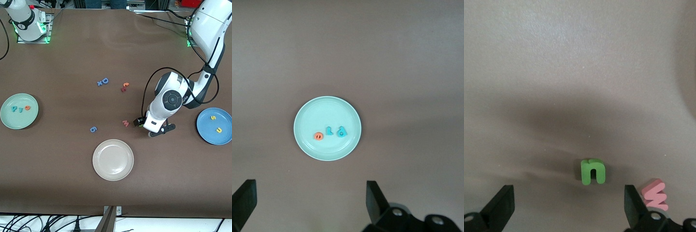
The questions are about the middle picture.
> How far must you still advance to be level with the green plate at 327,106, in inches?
approx. 16 in
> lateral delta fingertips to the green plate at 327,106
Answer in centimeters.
2 cm to the right
